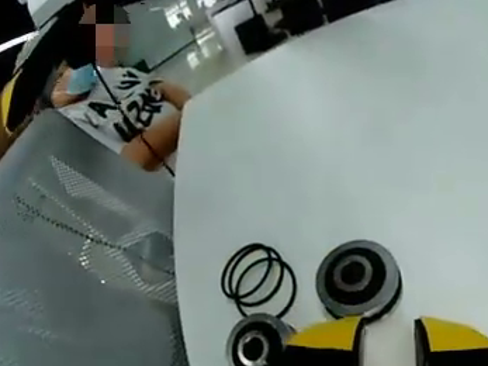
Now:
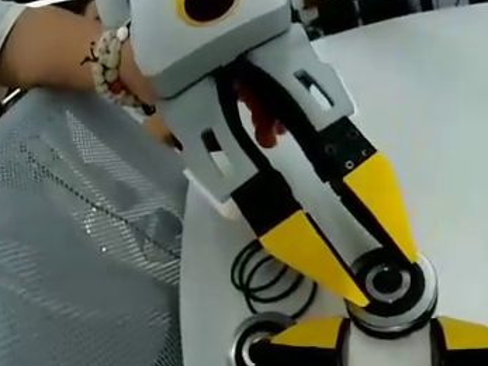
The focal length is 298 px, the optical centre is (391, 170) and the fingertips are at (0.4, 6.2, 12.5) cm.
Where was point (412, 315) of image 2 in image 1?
[378, 302]
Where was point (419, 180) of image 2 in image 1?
[384, 171]
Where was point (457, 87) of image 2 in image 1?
[417, 77]
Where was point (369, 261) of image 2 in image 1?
[336, 256]
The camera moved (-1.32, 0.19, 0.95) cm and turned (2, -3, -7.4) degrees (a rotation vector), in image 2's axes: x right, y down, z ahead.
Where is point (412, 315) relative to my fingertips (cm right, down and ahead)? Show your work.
Same point in image 1: (378, 302)
Lens distortion: too large to triangulate
Estimated depth ≈ 11.3 cm
Right of the camera ≈ 0.9 cm
Down from the camera ≈ 6.0 cm
From the fingertips = (right, down, depth) - fingertips = (0.9, 6.0, 11.3) - (0.4, 6.2, 12.5) = (0.5, -0.2, -1.2) cm
Between the fingers? yes
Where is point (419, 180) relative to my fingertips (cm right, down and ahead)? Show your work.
Same point in image 1: (384, 171)
Lens distortion: small
With the camera's turn undone = (384, 171) rotated by (-2, 3, 7.4) degrees = (399, 181)
Shift in x = 399 - 419 = -20 px
Pixels from centre = 399 - 391 = 8 px
Depth = (focal length · move right - pixels from centre · move ahead) / shift = (298 · (-1.32) - 8 · 0.95) / (-20) = (-393.36 - 7.6) / (-20) = -400.96 / (-20) = 20.0 cm
Right of the camera = (x - centre x) · depth / focal length = (419 - 391) · 20.0 / 298 = 1.9 cm
Down from the camera = (y - centre y) · depth / focal length = (180 - 170) · 20.0 / 298 = 0.7 cm
From the fingertips = (right, down, depth) - fingertips = (1.9, 0.7, 20.0) - (0.4, 6.2, 12.5) = (1.5, -5.5, 7.5) cm
Between the fingers? no
